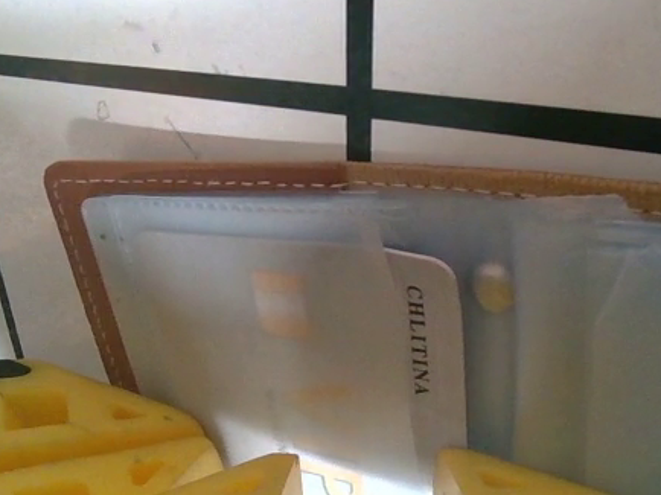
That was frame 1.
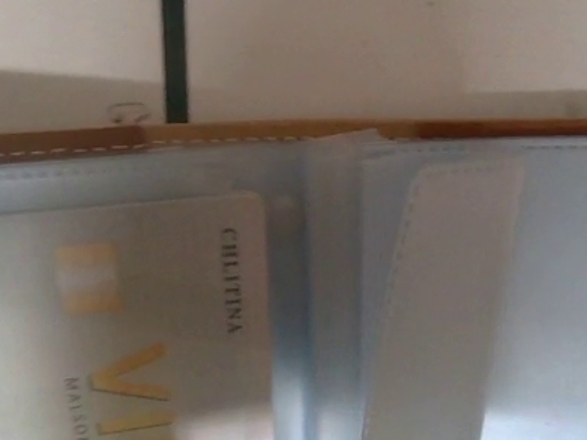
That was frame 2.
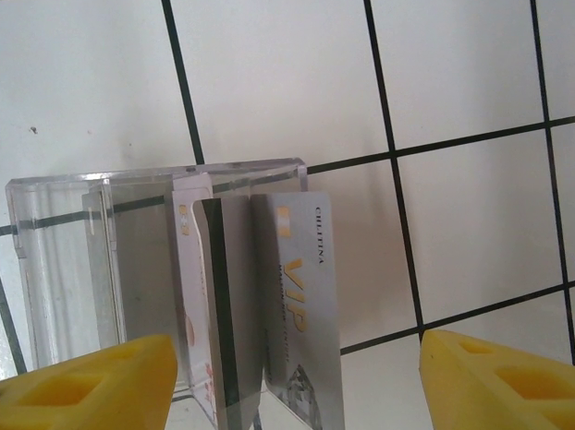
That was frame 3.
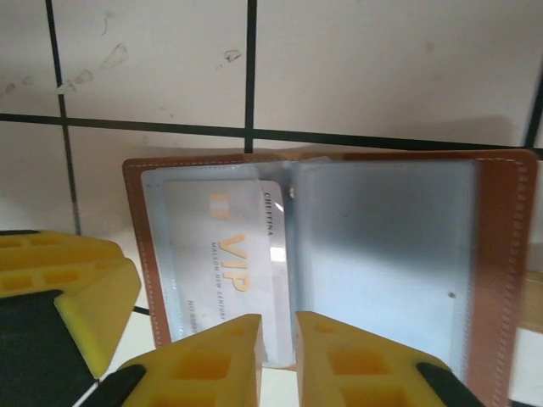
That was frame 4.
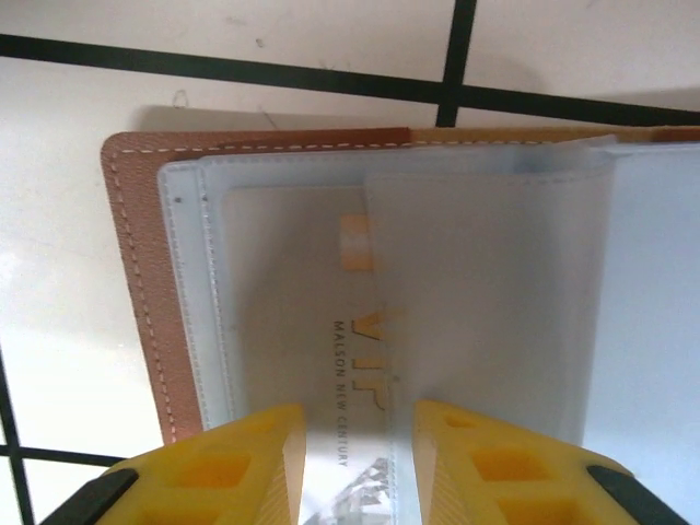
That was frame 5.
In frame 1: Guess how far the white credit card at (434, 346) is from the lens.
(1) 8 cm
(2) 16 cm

(1)

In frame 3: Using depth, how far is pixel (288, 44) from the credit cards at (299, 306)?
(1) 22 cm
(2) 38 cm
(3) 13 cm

(3)

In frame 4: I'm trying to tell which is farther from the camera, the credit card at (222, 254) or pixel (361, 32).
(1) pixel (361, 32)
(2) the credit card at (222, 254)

(2)

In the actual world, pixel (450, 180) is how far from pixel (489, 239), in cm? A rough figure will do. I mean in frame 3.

4 cm

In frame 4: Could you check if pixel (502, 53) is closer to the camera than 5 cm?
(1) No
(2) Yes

(1)

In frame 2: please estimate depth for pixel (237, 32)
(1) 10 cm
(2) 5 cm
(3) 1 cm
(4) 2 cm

(1)

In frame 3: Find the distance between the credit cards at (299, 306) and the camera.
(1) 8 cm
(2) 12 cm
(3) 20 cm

(2)

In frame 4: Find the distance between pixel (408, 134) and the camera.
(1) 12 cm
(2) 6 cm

(1)

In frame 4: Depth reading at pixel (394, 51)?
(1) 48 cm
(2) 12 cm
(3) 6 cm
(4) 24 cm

(2)

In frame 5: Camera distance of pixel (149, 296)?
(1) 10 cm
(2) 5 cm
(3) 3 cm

(1)

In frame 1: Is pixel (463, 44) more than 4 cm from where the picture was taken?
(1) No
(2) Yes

(2)

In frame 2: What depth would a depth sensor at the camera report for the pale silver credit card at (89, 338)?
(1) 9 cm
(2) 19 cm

(1)

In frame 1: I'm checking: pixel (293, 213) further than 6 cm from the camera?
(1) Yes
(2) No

(1)

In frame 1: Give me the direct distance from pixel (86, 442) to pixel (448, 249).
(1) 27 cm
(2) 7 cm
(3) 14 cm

(2)

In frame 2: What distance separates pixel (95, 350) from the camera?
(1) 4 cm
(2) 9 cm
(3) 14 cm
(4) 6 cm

(2)

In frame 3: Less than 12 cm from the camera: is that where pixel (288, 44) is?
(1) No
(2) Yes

(1)

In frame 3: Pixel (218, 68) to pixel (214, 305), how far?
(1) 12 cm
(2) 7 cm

(1)

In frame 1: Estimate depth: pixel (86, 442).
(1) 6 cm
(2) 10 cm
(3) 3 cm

(2)

